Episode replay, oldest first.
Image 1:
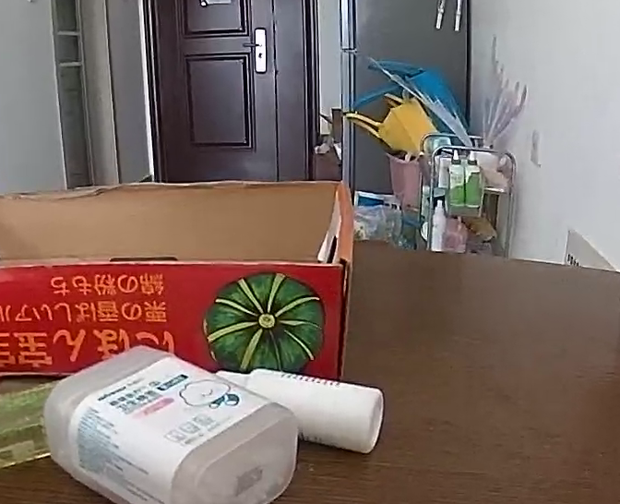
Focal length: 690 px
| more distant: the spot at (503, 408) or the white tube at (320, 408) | the spot at (503, 408) |
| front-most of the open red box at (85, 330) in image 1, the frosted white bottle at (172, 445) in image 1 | the frosted white bottle |
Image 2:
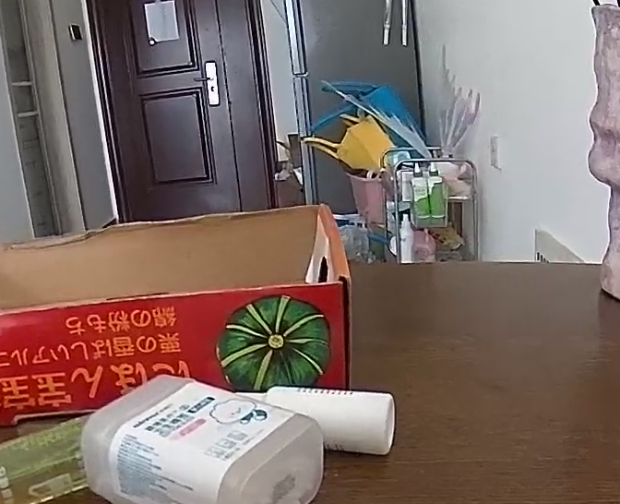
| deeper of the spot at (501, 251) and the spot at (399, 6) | the spot at (399, 6) |
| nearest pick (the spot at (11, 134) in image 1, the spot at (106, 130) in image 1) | the spot at (11, 134) in image 1 |
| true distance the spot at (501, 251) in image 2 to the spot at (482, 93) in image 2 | 0.48 metres |
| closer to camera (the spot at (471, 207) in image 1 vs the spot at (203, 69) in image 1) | the spot at (471, 207) in image 1 |
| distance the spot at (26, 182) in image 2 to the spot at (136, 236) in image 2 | 3.29 metres |
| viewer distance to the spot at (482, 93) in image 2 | 1.98 metres |
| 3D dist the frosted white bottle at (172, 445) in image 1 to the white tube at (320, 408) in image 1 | 0.08 metres |
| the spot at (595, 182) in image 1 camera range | 1.35 metres |
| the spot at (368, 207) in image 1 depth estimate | 2.89 metres |
